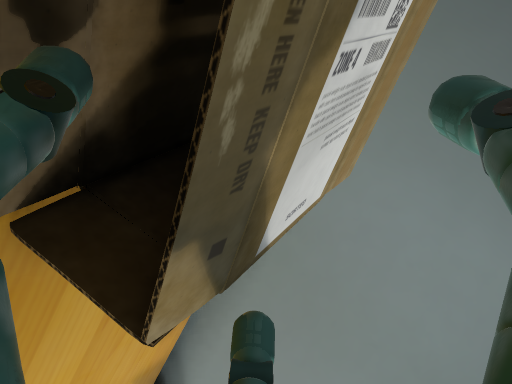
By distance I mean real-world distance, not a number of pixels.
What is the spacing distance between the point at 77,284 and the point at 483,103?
13.5cm

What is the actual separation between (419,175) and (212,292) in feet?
0.885

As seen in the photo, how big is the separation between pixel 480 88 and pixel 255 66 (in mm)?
62

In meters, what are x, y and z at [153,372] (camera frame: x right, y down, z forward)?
(-0.104, 0.183, 0.415)

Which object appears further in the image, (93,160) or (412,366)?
(412,366)

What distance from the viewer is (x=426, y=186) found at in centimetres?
35.6

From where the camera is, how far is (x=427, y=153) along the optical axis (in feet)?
1.168

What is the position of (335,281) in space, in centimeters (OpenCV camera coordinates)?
(7.5, 8.4, 38.4)

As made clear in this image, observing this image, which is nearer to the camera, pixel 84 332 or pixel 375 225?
pixel 84 332

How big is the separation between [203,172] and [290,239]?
31.5 centimetres

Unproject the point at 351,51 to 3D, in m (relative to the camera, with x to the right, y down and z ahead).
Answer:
(0.031, -0.045, 0.132)

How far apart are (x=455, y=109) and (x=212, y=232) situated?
0.242 feet

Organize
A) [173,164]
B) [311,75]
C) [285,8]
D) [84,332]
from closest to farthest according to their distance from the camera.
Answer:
[285,8] → [311,75] → [173,164] → [84,332]

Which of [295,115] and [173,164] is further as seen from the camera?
[173,164]

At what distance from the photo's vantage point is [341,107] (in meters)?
0.159

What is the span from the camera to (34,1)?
0.394 feet

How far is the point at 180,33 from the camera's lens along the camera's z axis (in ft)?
0.590

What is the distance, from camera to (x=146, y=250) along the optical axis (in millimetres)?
160

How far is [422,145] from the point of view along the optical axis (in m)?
0.357

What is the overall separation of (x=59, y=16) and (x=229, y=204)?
8.1cm

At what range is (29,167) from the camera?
90mm

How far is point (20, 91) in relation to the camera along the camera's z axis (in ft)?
0.309

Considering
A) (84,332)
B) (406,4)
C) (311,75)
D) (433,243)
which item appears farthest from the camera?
(433,243)
